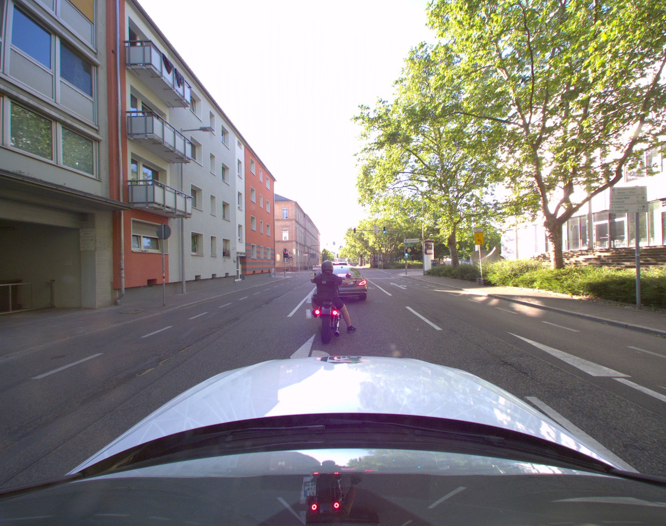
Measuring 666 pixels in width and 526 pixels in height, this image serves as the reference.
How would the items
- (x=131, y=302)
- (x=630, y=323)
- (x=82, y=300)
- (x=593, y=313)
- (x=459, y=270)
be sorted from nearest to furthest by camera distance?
(x=630, y=323), (x=593, y=313), (x=82, y=300), (x=131, y=302), (x=459, y=270)

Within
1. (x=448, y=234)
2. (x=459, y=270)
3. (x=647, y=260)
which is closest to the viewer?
(x=647, y=260)

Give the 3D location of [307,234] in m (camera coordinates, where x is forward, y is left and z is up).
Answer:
(64.59, 7.77, 7.01)

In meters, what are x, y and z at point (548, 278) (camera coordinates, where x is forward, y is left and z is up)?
(10.64, -8.99, -0.73)

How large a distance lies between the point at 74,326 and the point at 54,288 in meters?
3.98

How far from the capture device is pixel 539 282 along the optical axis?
1114cm

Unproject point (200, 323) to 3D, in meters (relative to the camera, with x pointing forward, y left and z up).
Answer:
(6.91, 3.81, -1.69)

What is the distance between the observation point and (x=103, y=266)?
30.0ft

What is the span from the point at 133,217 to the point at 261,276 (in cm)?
1693

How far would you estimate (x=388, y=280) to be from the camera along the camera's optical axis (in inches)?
870

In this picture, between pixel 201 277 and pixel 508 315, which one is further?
pixel 201 277

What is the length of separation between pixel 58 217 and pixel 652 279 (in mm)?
18837

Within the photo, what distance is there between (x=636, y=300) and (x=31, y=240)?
2006cm

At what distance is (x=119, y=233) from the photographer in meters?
9.58

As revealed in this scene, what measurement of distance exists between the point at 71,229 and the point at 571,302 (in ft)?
58.6

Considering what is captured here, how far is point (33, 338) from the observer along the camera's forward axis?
5.69 meters

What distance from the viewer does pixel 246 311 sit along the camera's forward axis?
8.45 m

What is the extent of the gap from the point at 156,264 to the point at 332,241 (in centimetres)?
4133

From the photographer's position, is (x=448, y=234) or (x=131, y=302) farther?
(x=448, y=234)

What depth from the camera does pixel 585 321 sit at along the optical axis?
6.45 m

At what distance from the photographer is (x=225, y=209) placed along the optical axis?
62.8ft

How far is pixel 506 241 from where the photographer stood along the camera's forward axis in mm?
33069

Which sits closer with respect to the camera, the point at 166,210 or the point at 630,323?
the point at 630,323
